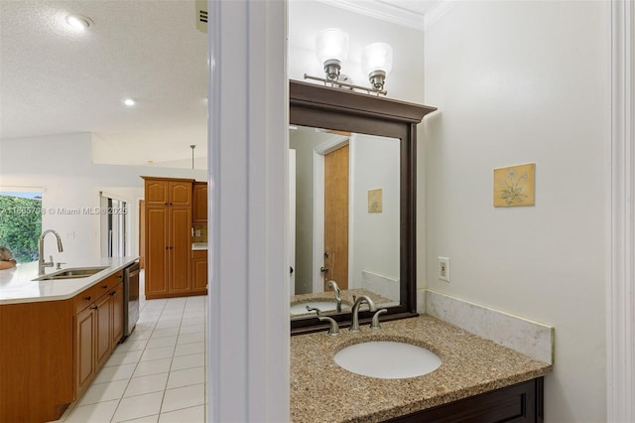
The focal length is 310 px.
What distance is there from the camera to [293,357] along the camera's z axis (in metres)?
1.12

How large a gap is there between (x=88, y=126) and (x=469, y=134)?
5.66 metres

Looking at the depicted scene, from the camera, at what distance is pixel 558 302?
1081mm

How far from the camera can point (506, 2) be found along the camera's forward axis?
4.14ft

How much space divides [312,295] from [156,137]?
18.3ft

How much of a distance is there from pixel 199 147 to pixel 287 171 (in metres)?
7.11

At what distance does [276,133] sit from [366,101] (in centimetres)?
108

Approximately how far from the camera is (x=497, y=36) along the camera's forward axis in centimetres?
129

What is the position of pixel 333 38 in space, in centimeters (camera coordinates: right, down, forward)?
(7, -77, 140)

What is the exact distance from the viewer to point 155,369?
2.82 meters

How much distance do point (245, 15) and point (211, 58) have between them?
8cm

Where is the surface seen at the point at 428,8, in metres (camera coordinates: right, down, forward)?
(0.56, -1.02, 1.58)

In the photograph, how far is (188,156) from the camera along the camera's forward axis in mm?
7793

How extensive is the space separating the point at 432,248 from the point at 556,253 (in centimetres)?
58

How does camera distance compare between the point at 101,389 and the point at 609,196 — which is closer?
the point at 609,196

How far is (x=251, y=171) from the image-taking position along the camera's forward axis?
451mm

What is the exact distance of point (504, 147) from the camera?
125 centimetres

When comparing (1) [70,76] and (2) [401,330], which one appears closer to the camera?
(2) [401,330]

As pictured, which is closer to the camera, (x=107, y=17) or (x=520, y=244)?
(x=520, y=244)

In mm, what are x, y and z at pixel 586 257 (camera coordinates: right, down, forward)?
(860, 147, 1003)

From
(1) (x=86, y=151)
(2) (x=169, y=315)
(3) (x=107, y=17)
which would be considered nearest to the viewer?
(3) (x=107, y=17)

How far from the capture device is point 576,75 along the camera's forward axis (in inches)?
40.7

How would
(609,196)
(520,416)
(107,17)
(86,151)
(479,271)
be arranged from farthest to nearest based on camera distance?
(86,151), (107,17), (479,271), (520,416), (609,196)
